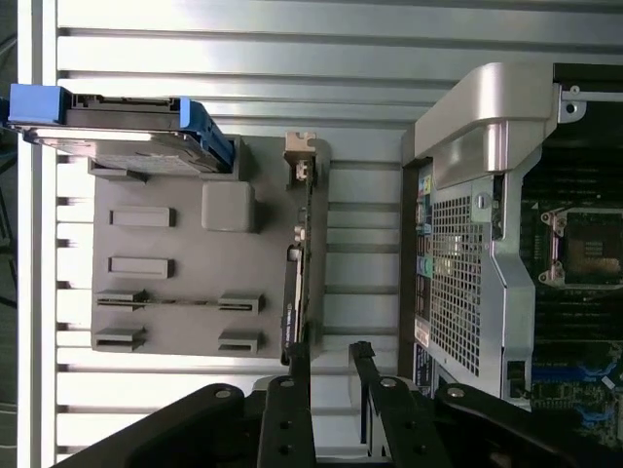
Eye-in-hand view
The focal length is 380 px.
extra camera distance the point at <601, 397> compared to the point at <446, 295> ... 7.4 cm
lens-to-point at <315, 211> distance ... 36.0 cm
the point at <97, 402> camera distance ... 36.7 cm
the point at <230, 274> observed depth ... 35.9 cm
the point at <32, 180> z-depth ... 35.9 cm
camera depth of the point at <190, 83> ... 36.3 cm
